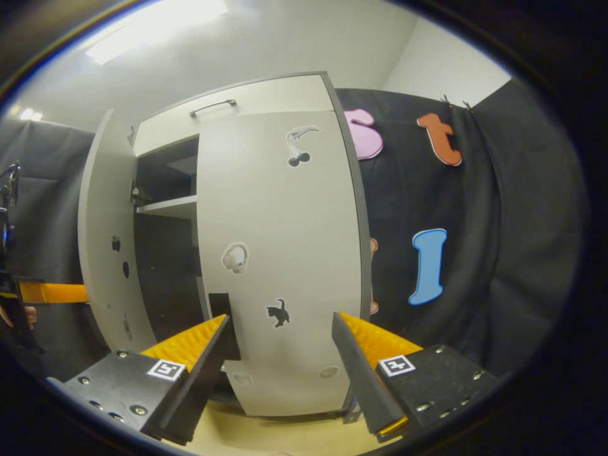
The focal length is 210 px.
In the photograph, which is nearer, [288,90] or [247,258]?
[247,258]

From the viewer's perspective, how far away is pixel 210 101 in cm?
35.5

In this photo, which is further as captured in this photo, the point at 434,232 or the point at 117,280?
the point at 434,232

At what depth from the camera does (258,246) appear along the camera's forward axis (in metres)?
0.287

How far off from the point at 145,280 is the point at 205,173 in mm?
351

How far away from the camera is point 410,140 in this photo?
0.607m

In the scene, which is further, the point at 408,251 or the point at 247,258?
the point at 408,251

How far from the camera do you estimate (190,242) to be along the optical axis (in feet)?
2.047

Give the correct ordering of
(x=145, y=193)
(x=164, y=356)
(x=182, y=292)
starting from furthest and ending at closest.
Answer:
(x=182, y=292) → (x=145, y=193) → (x=164, y=356)

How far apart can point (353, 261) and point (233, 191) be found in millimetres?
216

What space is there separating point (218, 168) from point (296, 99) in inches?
9.26

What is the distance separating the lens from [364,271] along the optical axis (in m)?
0.299

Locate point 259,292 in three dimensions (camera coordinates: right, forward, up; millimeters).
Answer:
(-65, 284, -109)

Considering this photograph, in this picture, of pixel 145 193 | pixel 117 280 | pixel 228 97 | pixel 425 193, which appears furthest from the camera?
pixel 425 193

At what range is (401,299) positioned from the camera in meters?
0.620

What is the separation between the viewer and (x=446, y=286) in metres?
0.596

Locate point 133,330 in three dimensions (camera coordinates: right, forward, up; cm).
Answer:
(-36.9, 27.8, -26.3)

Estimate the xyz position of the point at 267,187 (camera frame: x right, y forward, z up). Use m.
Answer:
(-0.053, 0.291, 0.068)

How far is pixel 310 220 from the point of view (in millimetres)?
294

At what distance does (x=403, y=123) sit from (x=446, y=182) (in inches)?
11.40

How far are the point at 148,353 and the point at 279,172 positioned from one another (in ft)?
0.949

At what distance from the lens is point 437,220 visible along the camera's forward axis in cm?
59.7

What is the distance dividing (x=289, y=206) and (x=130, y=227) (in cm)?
38.1
